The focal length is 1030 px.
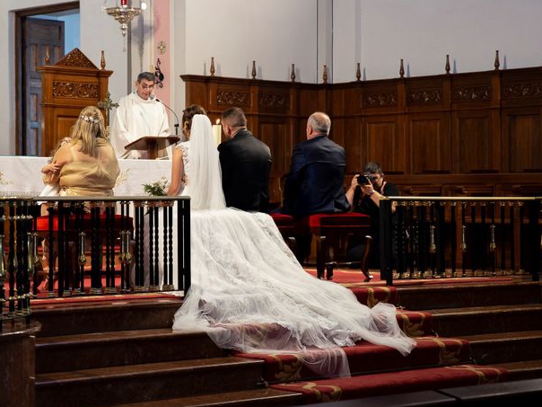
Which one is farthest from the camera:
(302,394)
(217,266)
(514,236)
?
(514,236)

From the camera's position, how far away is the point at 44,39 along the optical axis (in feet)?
46.4

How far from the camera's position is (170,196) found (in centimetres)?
739

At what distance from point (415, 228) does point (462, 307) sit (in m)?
0.83

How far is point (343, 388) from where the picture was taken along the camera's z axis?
21.2 feet

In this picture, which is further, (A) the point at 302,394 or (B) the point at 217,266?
(B) the point at 217,266

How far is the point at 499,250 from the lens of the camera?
1161cm

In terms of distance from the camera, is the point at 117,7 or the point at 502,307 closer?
the point at 502,307

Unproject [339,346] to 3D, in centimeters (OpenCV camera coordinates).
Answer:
(46, 97, 700)

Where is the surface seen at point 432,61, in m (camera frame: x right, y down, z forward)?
(2.09, -1.83, 13.35)

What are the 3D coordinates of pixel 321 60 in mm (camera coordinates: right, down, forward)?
(694, -1953, 14153)

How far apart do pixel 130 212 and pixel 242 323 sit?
8.82 ft

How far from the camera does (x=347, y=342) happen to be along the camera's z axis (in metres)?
7.00

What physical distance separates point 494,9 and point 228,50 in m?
3.41

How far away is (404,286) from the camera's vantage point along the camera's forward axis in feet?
27.0

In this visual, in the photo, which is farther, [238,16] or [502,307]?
[238,16]

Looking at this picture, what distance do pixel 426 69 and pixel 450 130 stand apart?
0.97m

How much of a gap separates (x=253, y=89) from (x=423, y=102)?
2.19 meters

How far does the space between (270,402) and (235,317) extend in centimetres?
86

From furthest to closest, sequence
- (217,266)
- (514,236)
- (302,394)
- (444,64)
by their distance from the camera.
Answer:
(444,64)
(514,236)
(217,266)
(302,394)

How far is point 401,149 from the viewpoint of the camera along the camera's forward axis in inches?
519

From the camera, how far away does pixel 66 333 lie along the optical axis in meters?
6.65

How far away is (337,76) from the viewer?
1415 cm
